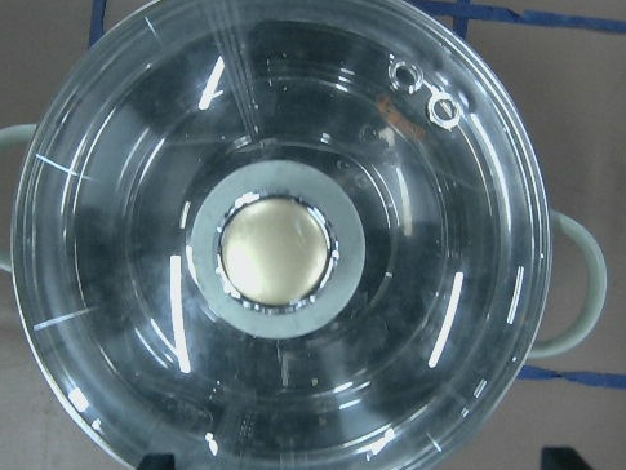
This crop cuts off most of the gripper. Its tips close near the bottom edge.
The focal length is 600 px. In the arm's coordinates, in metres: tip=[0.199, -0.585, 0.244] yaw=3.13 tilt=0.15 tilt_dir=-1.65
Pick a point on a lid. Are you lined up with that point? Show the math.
Lid: pixel (283, 239)
Going straight down, the gripper lands at: (325, 347)
Offset right in the picture: about -0.020 m
Offset up in the picture: about 0.062 m
Picture right, in the arm's axes = (cos(yaw), sin(yaw)) = (cos(3.13), sin(3.13)) = (-1.000, 0.012)
Picture up, in the arm's axes = (-sin(yaw), cos(yaw)) = (-0.012, -1.000)
Move = offset right * picture right + offset up * picture up = -0.020 * (-1.000, 0.012) + 0.062 * (-0.012, -1.000) = (0.019, -0.062) m
New position = tip + move = (0.199, -0.585) + (0.019, -0.062) = (0.218, -0.647) m
Distance to move = sqrt(0.019^2 + (-0.062)^2) = 0.065 m
Lined up (within 0.02 m)? 0.065 >= 0.02, so no
